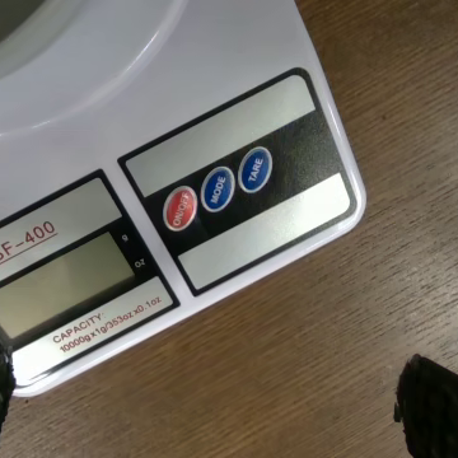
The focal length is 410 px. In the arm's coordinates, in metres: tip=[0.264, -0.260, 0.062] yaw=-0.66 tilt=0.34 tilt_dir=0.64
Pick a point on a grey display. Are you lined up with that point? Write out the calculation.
Grey display: pixel (54, 286)
Going straight down, the gripper lands at: (195, 301)
Gap right in the image ~ -0.049 m
Gap up in the image ~ 0.008 m
Image right, in the arm's axes = (cos(yaw), sin(yaw)) = (cos(-0.66), sin(-0.66)) = (0.790, -0.613)
Image up, in the arm's axes = (-sin(yaw), cos(yaw)) = (0.613, 0.790)
Move = gap right * image right + gap up * image up = -0.049 * (0.790, -0.613) + 0.008 * (0.613, 0.790) = (-0.034, 0.036) m
Target = tip + move = (0.264, -0.260) + (-0.034, 0.036) = (0.230, -0.224) m
Length of the move = sqrt((-0.034)**2 + 0.036**2) = 0.050 m
Lined up (within 0.02 m)? 0.050 >= 0.02, so no
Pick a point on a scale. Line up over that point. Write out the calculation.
Scale: pixel (224, 255)
Going straight down, the gripper lands at: (195, 301)
Gap right in the image ~ 0.009 m
Gap up in the image ~ 0.017 m
Image right, in the arm's axes = (cos(yaw), sin(yaw)) = (cos(-0.66), sin(-0.66)) = (0.790, -0.613)
Image up, in the arm's axes = (-sin(yaw), cos(yaw)) = (0.613, 0.790)
Move = gap right * image right + gap up * image up = 0.009 * (0.790, -0.613) + 0.017 * (0.613, 0.790) = (0.018, 0.008) m
Target = tip + move = (0.264, -0.260) + (0.018, 0.008) = (0.282, -0.252) m
Length of the move = sqrt(0.018**2 + 0.008**2) = 0.01970 m
Lined up before the move (within 0.02 m)? 0.01970 < 0.02, so yes
